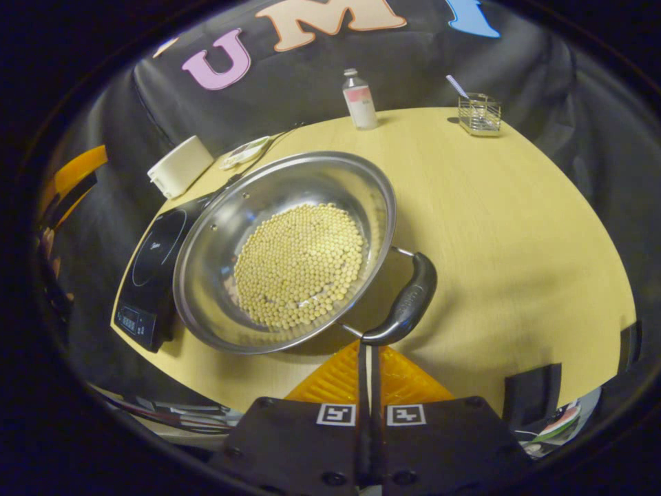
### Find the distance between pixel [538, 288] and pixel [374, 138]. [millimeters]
approx 453 millimeters

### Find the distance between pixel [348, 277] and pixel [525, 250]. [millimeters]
approx 210 millimeters

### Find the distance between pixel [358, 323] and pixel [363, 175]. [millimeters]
approx 188 millimeters

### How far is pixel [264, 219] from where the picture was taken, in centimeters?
I'd say 33.7 centimeters.

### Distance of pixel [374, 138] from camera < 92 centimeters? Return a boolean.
True

